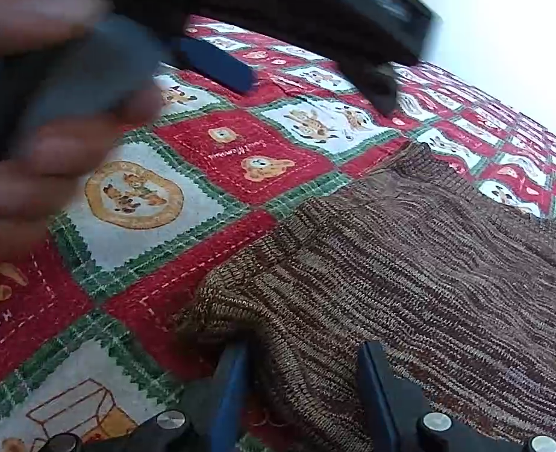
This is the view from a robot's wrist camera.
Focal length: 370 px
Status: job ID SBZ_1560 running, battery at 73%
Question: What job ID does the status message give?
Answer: SBZ_1560

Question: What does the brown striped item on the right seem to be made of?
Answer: It seems to be made of knitted yarn.

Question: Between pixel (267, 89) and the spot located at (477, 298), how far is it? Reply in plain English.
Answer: The distance from the spot located at (477, 298) to pixel (267, 89) is 280mm.

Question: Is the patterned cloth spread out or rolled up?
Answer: Spread out

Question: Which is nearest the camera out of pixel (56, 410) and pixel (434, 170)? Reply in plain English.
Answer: In the comparison between pixel (56, 410) and pixel (434, 170), the closer to the camera is pixel (56, 410).

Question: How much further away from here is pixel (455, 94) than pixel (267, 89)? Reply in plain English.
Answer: The depth offset of pixel (455, 94) relative to pixel (267, 89) is 373mm.

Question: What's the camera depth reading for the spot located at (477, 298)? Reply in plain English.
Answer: The z-distance from the camera to the spot located at (477, 298) is 156mm.

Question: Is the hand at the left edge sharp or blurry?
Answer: Blurry

